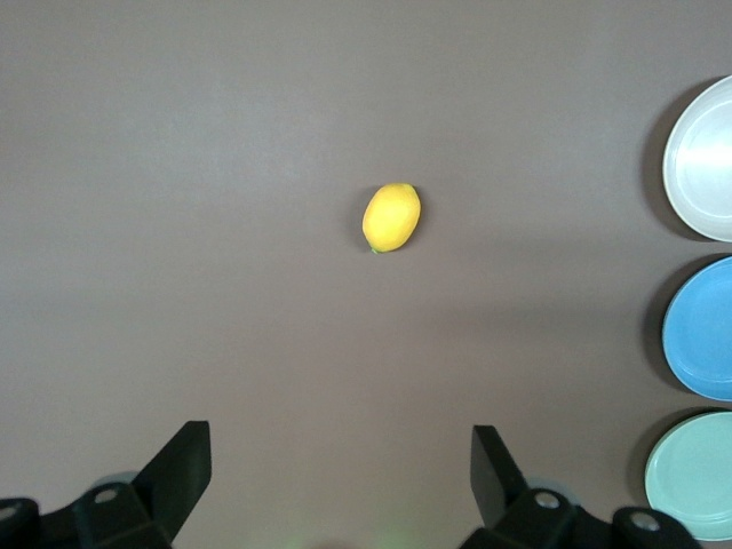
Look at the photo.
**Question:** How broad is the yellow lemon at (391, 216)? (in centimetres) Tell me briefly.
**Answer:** Best guess: 6.8 cm.

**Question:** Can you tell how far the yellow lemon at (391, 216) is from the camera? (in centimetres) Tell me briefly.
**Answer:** 52.0 cm.

